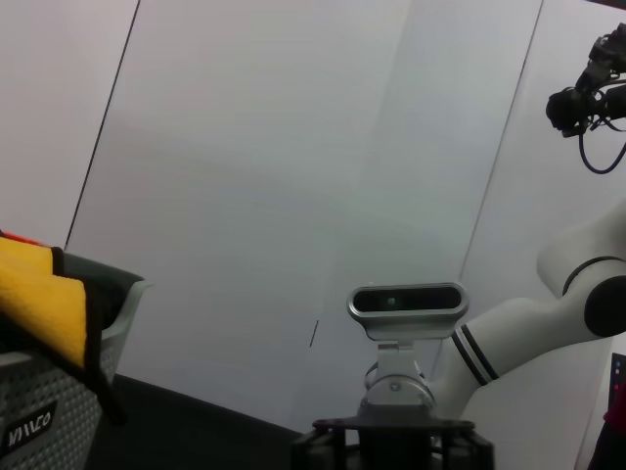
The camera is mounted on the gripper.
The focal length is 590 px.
[request] How far is the point at column 18, row 81 from me, looking through this camera in centimetres?
[reply] around 68.1 cm
[request] How far is the point at column 323, row 354 from me, looking through this camera in centimetres?
[reply] around 92.0 cm
[request] How far is the point at column 356, row 22 from me, looking through this camera in centimetres?
[reply] around 93.4 cm
[request] How far is the point at column 428, row 147 from me, looking through this camera in centimetres?
[reply] around 95.0 cm
[request] How far is the point at column 248, row 300 from me, looking through this camera in centimetres?
[reply] around 90.5 cm
[request] How far is the point at column 287, row 218 from me, looking through this camera in centimetres?
[reply] around 91.4 cm
[request] What's the camera depth reading for the point at column 417, row 131 in centimetres?
[reply] around 94.8 cm
